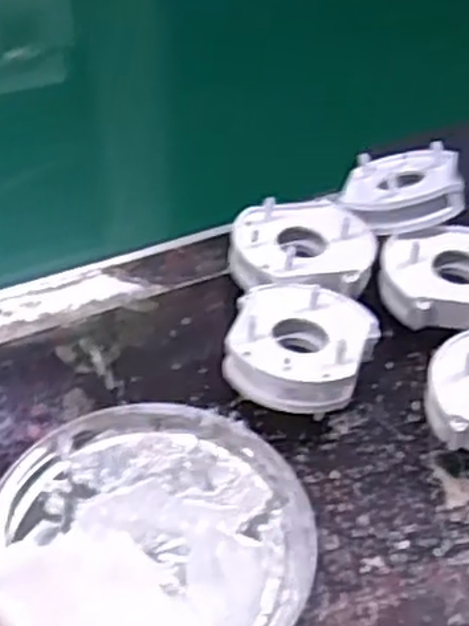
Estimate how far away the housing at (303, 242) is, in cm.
45.3
